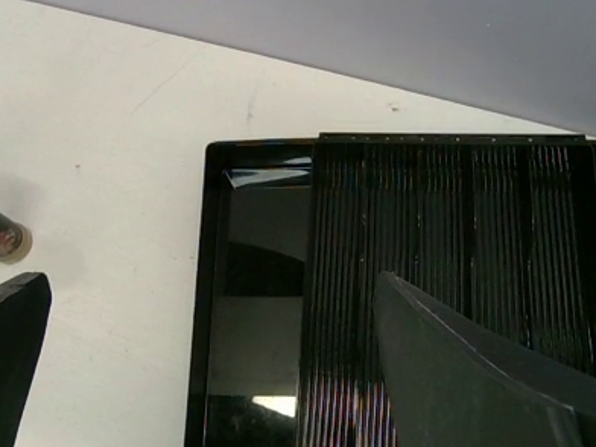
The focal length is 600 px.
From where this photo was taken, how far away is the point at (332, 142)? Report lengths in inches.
about 19.3 inches

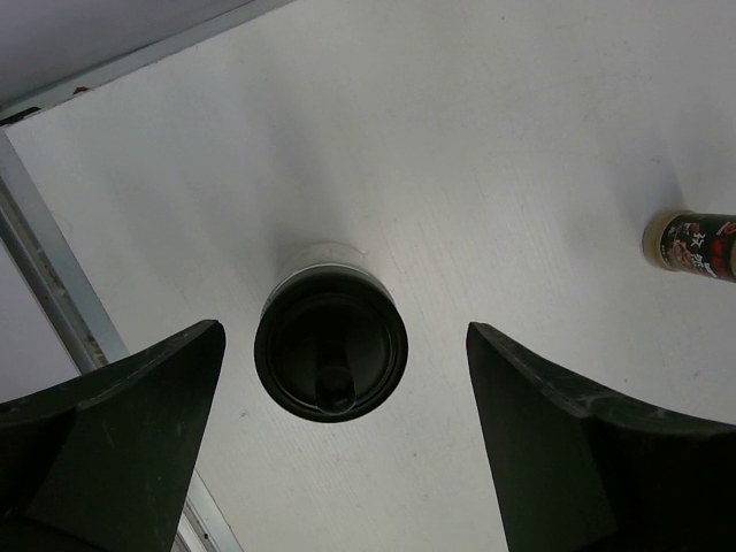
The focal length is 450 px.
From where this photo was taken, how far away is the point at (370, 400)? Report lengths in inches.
about 6.9 inches

